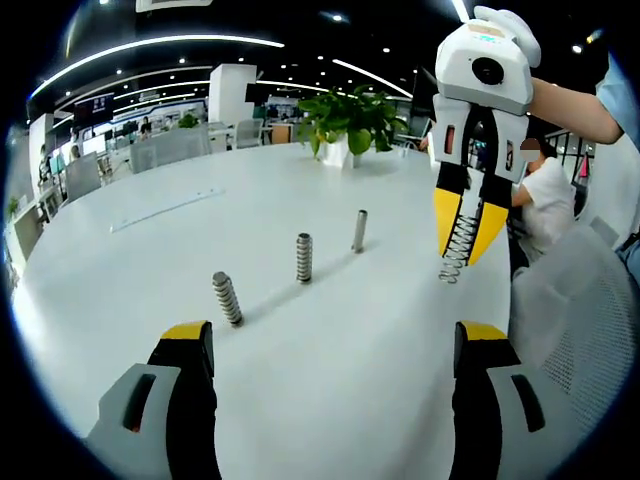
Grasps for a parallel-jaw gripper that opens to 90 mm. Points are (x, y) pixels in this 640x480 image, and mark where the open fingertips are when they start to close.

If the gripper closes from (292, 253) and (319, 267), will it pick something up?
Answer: Yes

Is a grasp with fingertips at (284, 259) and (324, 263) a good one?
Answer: Yes

